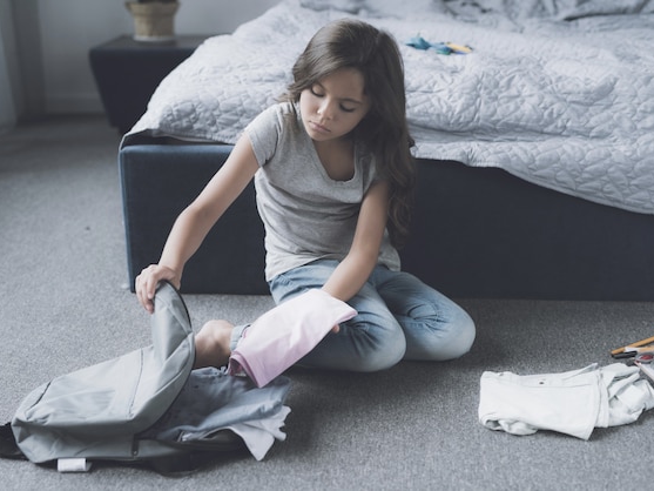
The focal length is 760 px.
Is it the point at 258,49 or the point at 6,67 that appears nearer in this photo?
the point at 258,49

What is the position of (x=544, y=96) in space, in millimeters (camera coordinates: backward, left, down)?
(-1553, -443, -303)

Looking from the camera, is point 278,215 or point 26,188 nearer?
point 278,215

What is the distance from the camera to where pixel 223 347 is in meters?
1.28

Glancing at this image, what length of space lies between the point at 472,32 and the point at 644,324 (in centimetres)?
100

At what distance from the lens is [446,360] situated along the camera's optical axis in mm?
1369

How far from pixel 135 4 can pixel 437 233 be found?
6.01ft

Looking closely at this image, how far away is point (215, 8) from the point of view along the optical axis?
3206mm

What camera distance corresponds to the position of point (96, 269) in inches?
69.4

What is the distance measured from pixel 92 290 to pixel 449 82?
88 centimetres

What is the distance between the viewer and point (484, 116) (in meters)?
1.53

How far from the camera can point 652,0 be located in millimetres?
2453

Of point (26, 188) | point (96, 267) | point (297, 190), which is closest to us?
point (297, 190)

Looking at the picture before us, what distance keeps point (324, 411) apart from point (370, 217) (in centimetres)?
35

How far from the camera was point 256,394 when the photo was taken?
117 cm

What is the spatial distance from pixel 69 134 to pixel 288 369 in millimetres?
2007

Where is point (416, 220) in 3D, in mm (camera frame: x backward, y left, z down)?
(-1551, -182, -51)

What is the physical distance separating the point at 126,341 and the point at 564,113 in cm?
98

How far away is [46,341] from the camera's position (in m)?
1.43

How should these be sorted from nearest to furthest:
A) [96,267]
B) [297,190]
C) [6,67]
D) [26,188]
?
1. [297,190]
2. [96,267]
3. [26,188]
4. [6,67]

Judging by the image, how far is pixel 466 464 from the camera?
43.3 inches

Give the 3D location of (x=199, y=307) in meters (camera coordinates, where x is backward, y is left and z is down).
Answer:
(-1.58, 0.27, 0.13)

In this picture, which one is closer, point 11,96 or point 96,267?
point 96,267
